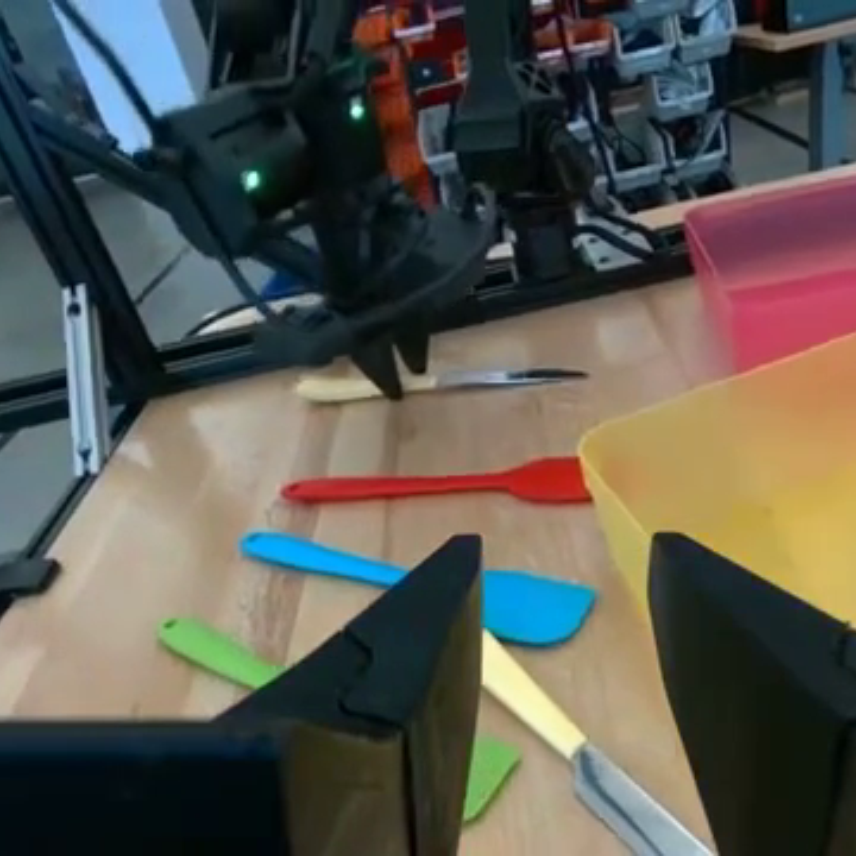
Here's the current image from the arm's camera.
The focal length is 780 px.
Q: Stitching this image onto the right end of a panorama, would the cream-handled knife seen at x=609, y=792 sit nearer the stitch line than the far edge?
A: No
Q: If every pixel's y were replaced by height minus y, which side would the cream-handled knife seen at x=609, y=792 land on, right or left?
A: Right
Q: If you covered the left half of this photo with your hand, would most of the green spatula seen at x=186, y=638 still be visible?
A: No
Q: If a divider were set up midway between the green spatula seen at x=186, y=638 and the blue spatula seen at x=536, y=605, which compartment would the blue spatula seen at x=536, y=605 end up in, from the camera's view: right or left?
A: Right
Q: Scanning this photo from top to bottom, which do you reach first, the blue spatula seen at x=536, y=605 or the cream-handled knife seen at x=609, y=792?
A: The blue spatula
